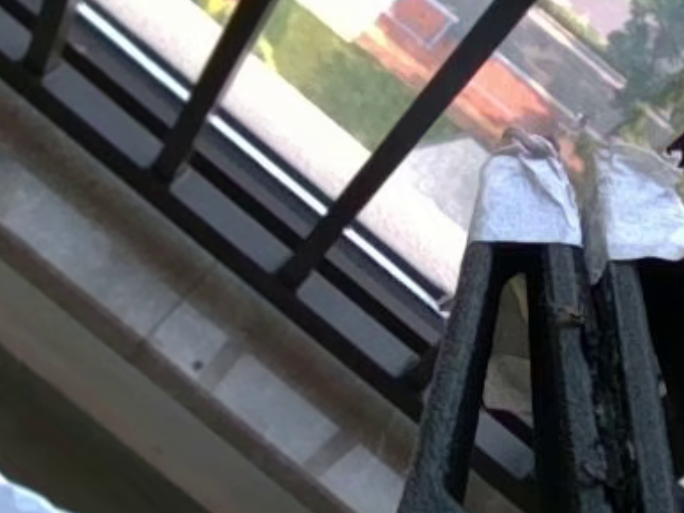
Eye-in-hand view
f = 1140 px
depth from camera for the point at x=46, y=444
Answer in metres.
0.930

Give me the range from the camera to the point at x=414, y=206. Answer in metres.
0.712

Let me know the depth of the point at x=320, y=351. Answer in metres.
0.792

